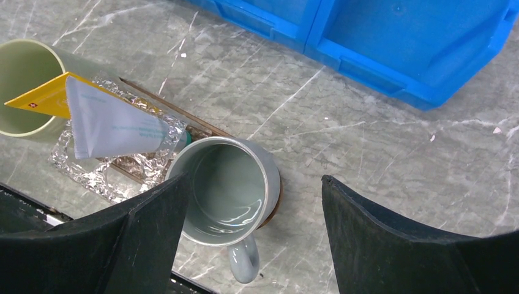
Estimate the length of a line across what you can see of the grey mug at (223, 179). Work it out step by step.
Physical size ≈ 9.1 cm
Opposite edges: (206, 245), (235, 138)
Size in the image = √((235 − 206)² + (245 − 138)²) = 111 px
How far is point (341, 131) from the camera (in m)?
0.327
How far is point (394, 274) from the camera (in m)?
0.064
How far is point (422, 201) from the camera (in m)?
0.314
